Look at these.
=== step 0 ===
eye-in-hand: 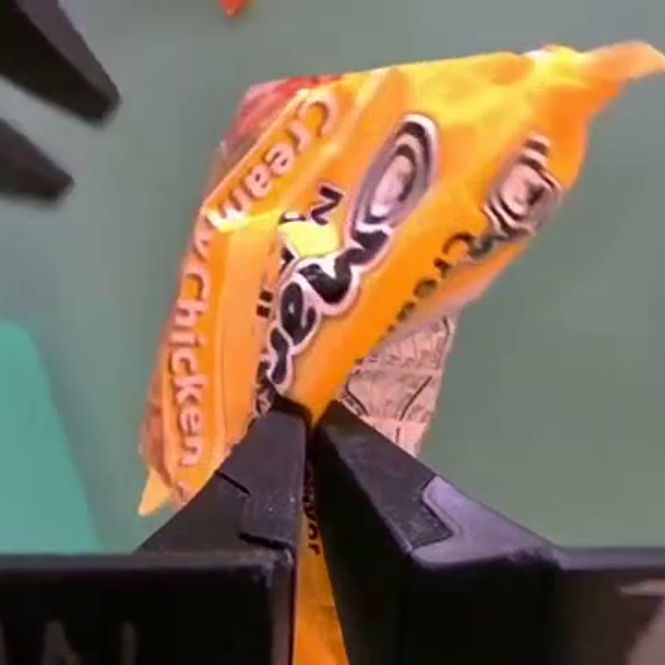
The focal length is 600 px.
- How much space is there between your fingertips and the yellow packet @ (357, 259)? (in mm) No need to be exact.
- 35 mm
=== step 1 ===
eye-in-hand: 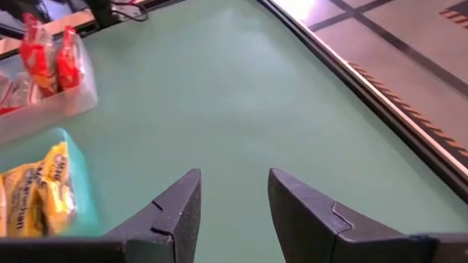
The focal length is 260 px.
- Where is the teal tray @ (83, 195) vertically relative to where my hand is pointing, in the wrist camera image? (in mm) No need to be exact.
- 161 mm down
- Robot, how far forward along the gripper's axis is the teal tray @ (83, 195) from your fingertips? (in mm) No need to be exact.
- 244 mm
